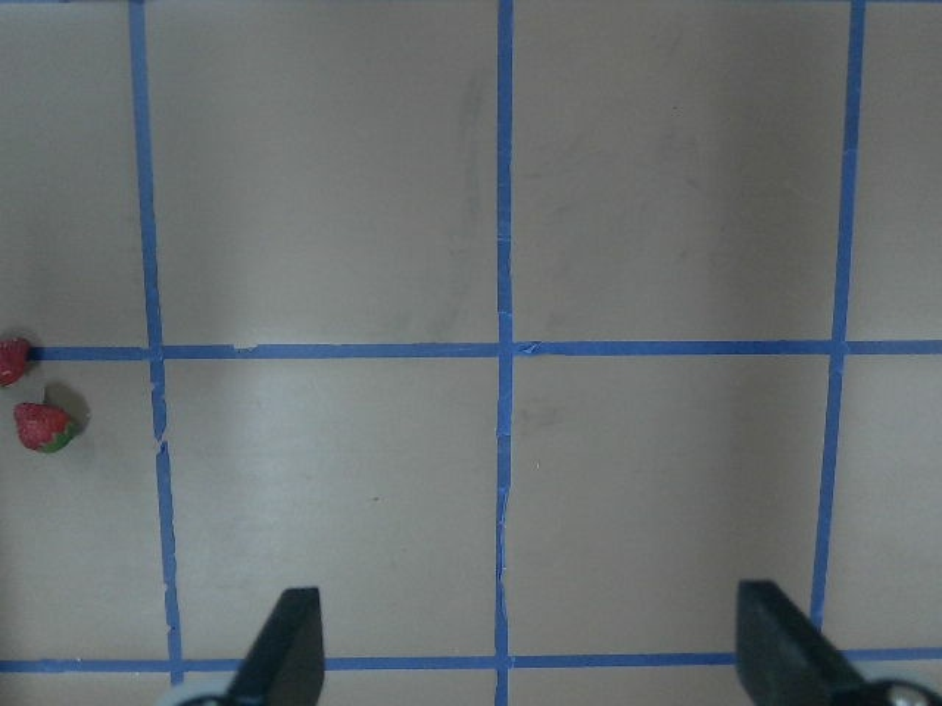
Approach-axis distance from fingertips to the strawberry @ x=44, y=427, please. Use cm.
Around 28.7cm forward.
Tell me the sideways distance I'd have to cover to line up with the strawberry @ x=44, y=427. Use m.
For the strawberry @ x=44, y=427: 0.299m left.
